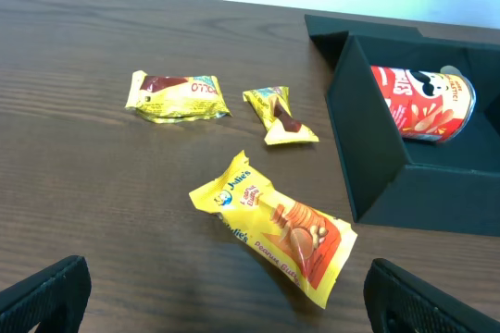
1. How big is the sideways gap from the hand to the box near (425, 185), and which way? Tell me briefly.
That's 13.8cm to the right.
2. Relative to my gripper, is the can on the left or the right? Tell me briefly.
right
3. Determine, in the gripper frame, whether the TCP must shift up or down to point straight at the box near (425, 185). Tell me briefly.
Shift down.
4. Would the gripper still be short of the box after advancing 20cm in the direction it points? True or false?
False
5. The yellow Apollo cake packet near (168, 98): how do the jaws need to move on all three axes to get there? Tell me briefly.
Travel 5.6cm to the left, 0.2cm up and 22.7cm forward.
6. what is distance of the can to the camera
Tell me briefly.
27.1cm, roughly.
